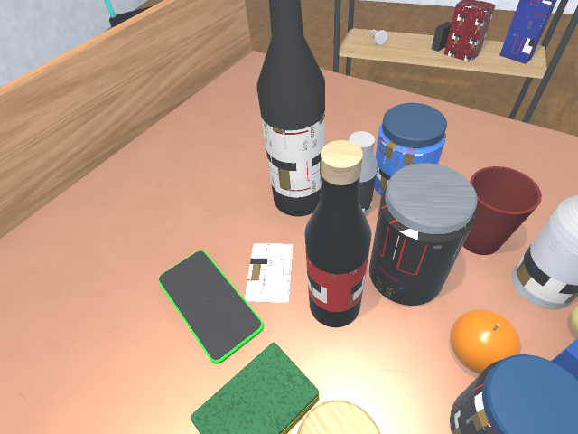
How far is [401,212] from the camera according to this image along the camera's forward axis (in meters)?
0.340

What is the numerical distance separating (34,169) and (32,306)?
0.703 ft

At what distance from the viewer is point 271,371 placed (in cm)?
37.7

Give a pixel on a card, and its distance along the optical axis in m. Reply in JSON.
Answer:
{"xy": [269, 273], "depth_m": 0.481}

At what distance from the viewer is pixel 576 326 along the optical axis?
390 millimetres

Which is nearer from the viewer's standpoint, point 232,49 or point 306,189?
point 306,189

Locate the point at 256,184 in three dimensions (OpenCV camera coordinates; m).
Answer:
(-0.049, -0.049, 0.585)

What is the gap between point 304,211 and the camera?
0.531 meters

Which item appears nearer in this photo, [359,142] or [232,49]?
[359,142]

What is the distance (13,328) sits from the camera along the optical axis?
45.8 centimetres

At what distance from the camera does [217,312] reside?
17.46 inches

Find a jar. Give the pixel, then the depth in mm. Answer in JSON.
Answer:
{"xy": [420, 231], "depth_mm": 339}

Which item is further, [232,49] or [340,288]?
[232,49]

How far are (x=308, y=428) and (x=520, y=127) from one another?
0.589m

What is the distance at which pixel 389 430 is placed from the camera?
1.184 feet

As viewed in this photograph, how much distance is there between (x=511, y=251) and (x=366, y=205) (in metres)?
0.189

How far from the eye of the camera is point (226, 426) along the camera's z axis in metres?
0.348

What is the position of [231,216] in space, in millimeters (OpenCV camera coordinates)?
(-83, -1, 548)

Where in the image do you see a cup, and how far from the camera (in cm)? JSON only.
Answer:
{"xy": [502, 196], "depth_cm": 46.4}

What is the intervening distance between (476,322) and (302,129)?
0.870 ft

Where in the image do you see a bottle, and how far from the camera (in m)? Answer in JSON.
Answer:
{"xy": [338, 238], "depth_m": 0.313}
